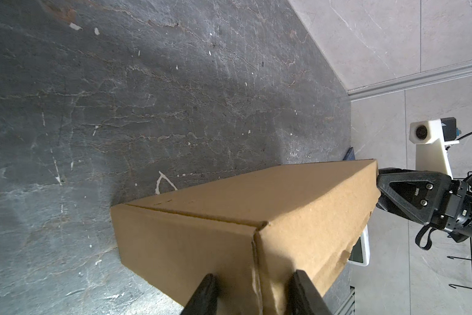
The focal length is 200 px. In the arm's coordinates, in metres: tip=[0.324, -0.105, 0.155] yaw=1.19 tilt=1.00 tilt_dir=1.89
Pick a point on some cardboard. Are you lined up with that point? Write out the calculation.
Cardboard: pixel (253, 226)
Going straight down, the gripper lands at: (252, 287)
Error right in the picture ≈ -0.009 m
Error up in the picture ≈ 0.028 m
Picture right, in the arm's axes = (cos(yaw), sin(yaw)) = (cos(1.19), sin(1.19)) = (0.372, 0.928)
Picture up, in the arm's axes = (-sin(yaw), cos(yaw)) = (-0.928, 0.372)
Move = error right × picture right + error up × picture up = -0.009 × (0.372, 0.928) + 0.028 × (-0.928, 0.372) = (-0.029, 0.002) m
Goal = tip + move = (0.324, -0.105) + (-0.029, 0.002) = (0.295, -0.103) m
Distance to move = √((-0.029)² + 0.002²) = 0.029 m
Lined up (within 0.02 m)? 0.029 ≥ 0.02, so no
